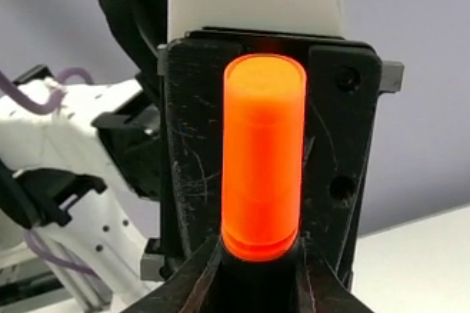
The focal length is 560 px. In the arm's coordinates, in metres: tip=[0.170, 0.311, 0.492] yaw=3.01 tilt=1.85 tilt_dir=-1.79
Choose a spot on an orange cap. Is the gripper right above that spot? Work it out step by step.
Orange cap: pixel (265, 85)
Spot straight below the gripper: below the picture
Gap right in the picture ≈ 0.019 m
Gap up in the picture ≈ -0.021 m, ignoring height (the point only appears above the landing spot because of the viewpoint)
Picture right, in the arm's axes = (cos(yaw), sin(yaw)) = (cos(3.01), sin(3.01)) = (-0.991, 0.131)
Picture up, in the arm's axes = (-sin(yaw), cos(yaw)) = (-0.131, -0.991)
Move = gap right * picture right + gap up * picture up = 0.019 * (-0.991, 0.131) + (-0.021) * (-0.131, -0.991) = (-0.016, 0.023) m
Goal = tip + move = (0.170, 0.311) + (-0.016, 0.023) = (0.154, 0.334) m
Distance to move = sqrt((-0.016)^2 + 0.023^2) = 0.028 m
Lined up (within 0.02 m)? 0.028 >= 0.02, so no
